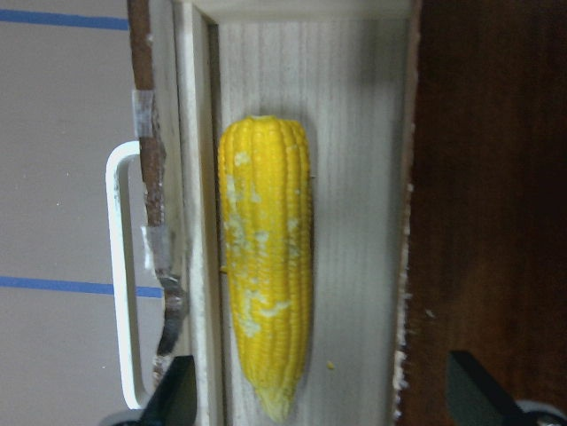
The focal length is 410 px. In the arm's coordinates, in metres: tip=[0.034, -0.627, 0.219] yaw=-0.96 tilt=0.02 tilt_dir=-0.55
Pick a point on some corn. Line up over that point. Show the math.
Corn: at (262, 150)
Where the gripper would land: (306, 300)
Gap right in the picture ≈ -0.022 m
Gap up in the picture ≈ 0.085 m
Picture right, in the arm's axes = (cos(yaw), sin(yaw)) = (cos(-0.96), sin(-0.96)) = (0.574, -0.819)
Picture up, in the arm's axes = (-sin(yaw), cos(yaw)) = (0.819, 0.574)
Move = gap right × picture right + gap up × picture up = -0.022 × (0.574, -0.819) + 0.085 × (0.819, 0.574) = (0.057, 0.067) m
New position = tip + move = (0.034, -0.627) + (0.057, 0.067) = (0.091, -0.560) m
Distance to move = √(0.057² + 0.067²) = 0.088 m
Lined up already (within 0.02 m)? 0.088 ≥ 0.02, so no
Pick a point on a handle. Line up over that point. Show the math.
Handle: at (125, 153)
Where the gripper would land: (306, 300)
Gap right in the picture ≈ -0.097 m
Gap up in the picture ≈ 0.086 m
Picture right, in the arm's axes = (cos(yaw), sin(yaw)) = (cos(-0.96), sin(-0.96)) = (0.574, -0.819)
Picture up, in the arm's axes = (-sin(yaw), cos(yaw)) = (0.819, 0.574)
Move = gap right × picture right + gap up × picture up = -0.097 × (0.574, -0.819) + 0.086 × (0.819, 0.574) = (0.015, 0.129) m
New position = tip + move = (0.034, -0.627) + (0.015, 0.129) = (0.049, -0.498) m
Distance to move = √(0.015² + 0.129²) = 0.130 m
Lined up already (within 0.02 m)? 0.130 ≥ 0.02, so no
